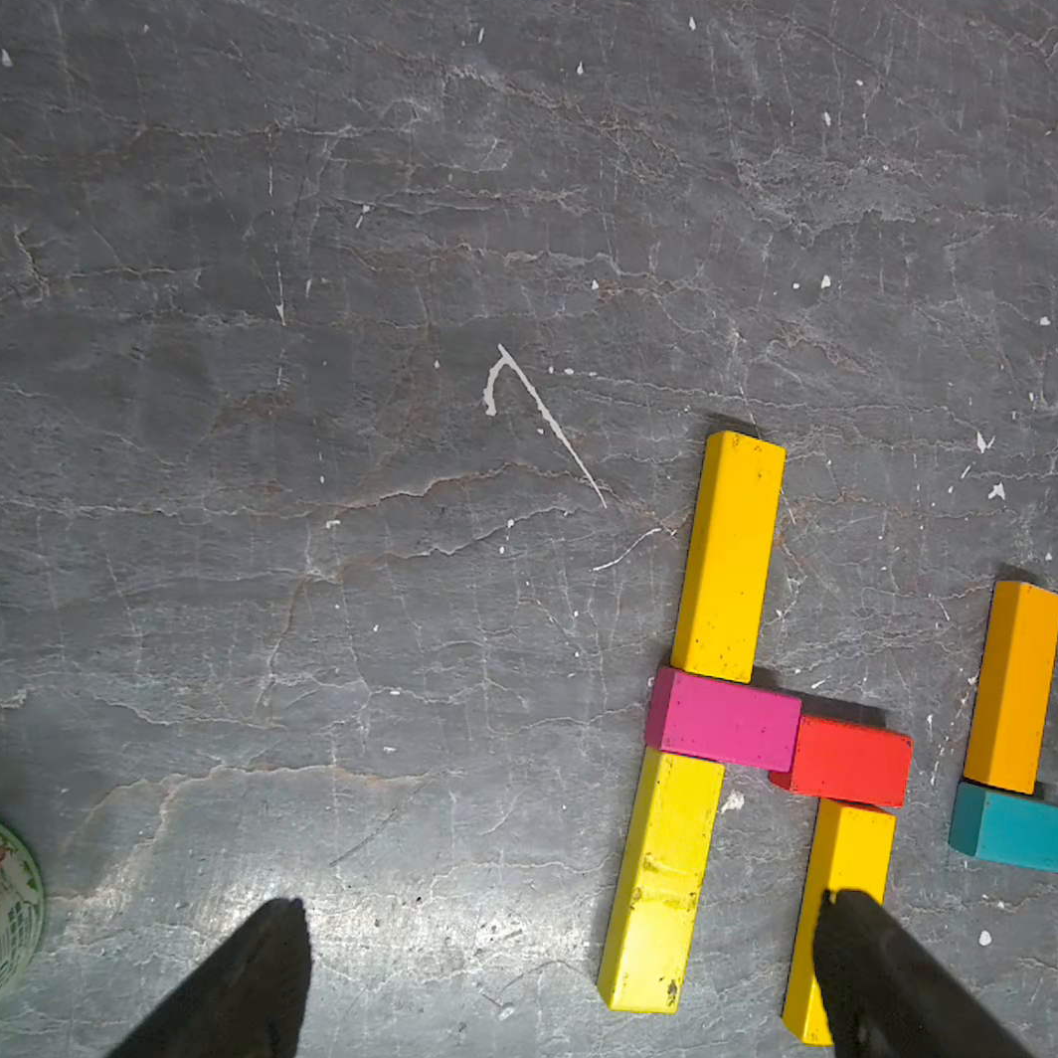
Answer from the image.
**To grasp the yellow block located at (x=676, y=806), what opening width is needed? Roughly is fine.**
To grasp the yellow block located at (x=676, y=806), the gripper must open about 32mm.

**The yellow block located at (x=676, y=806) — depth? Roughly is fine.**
The yellow block located at (x=676, y=806) sits 253mm from the camera.

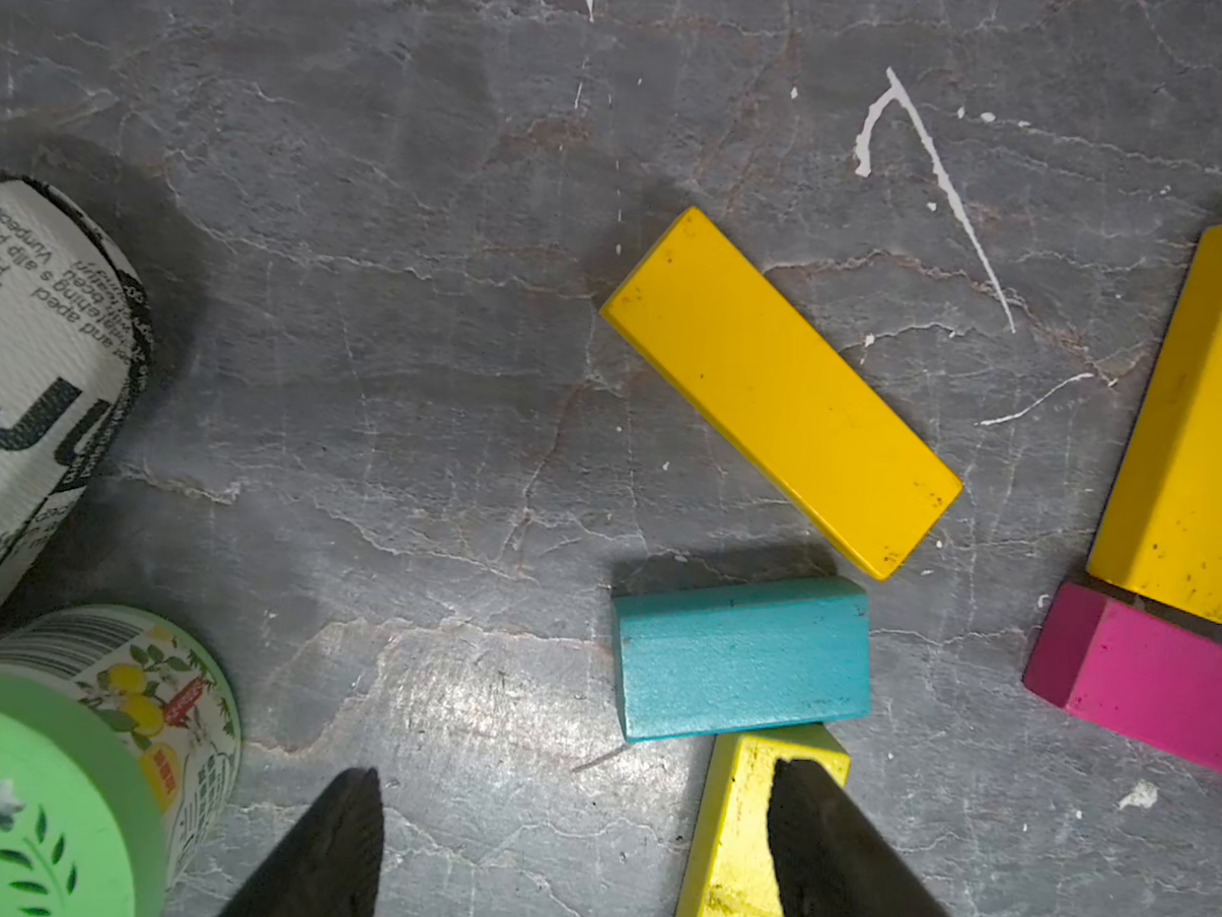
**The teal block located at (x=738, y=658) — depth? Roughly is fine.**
The teal block located at (x=738, y=658) sits 162mm from the camera.

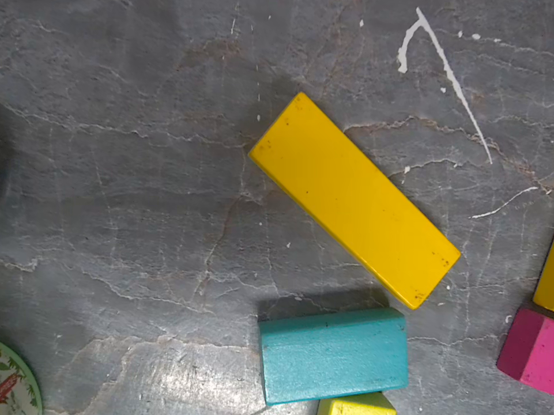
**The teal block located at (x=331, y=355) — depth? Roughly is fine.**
The teal block located at (x=331, y=355) sits 159mm from the camera.

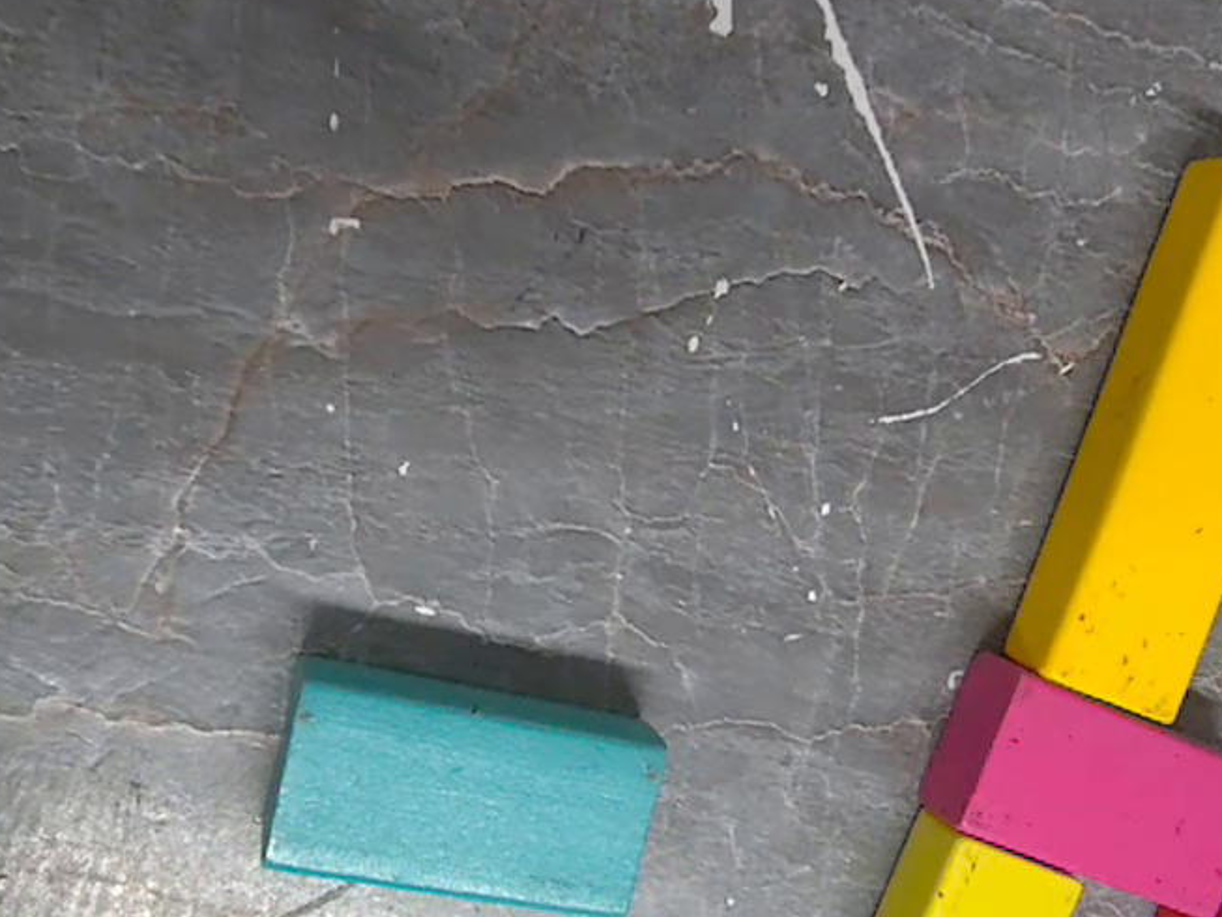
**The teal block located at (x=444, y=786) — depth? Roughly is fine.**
The teal block located at (x=444, y=786) sits 196mm from the camera.

